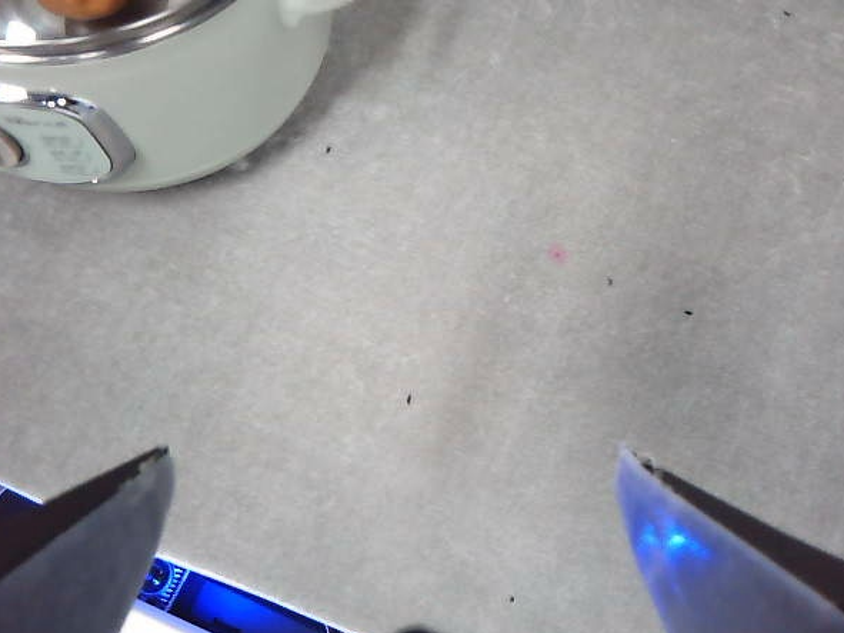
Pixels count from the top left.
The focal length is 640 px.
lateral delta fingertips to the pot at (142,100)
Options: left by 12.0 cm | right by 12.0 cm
left by 12.0 cm
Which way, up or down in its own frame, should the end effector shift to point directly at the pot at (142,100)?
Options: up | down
up
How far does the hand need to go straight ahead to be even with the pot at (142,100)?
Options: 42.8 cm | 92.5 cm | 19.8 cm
19.8 cm
